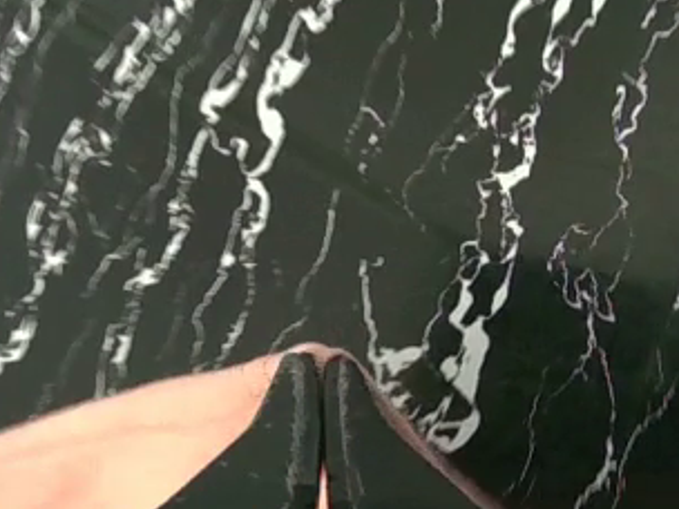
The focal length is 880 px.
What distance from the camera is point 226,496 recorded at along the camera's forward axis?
0.087 metres

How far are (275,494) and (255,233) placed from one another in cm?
33.3

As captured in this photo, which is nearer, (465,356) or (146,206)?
(465,356)

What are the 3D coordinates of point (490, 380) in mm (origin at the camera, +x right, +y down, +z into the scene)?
(56, 47, 326)

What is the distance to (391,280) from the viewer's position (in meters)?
0.364

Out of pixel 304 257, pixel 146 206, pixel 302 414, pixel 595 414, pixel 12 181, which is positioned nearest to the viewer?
pixel 302 414

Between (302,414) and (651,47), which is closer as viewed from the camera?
(302,414)

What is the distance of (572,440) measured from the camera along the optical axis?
302mm

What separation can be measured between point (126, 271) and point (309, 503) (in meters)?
0.396

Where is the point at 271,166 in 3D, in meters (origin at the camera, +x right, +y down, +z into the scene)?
(-0.033, -0.042, 0.423)

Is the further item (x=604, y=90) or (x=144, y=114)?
(x=144, y=114)

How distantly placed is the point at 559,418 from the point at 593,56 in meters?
0.138

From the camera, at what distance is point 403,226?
0.368m

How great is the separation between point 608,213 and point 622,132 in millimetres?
31

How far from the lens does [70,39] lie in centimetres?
55.8

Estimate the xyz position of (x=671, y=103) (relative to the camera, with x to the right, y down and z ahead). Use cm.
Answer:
(11.9, -5.4, 31.4)

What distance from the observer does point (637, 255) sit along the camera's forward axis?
30.6 cm

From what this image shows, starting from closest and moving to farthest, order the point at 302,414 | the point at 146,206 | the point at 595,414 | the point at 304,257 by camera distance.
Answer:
the point at 302,414 < the point at 595,414 < the point at 304,257 < the point at 146,206

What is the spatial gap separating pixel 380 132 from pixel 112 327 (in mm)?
181

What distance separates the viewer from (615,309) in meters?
0.305

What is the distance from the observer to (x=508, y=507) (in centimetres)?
30.9

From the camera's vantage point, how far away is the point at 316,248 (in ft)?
1.288

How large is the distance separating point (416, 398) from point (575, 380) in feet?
0.212
